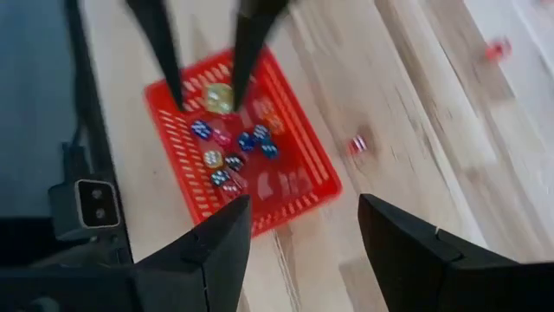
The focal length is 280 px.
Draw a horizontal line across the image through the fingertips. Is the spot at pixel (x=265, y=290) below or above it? below
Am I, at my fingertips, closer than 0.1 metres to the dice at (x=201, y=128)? no
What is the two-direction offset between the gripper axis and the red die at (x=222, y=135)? left 0.069 metres, then down 0.022 metres
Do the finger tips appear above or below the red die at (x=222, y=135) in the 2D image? below
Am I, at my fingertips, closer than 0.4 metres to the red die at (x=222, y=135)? yes
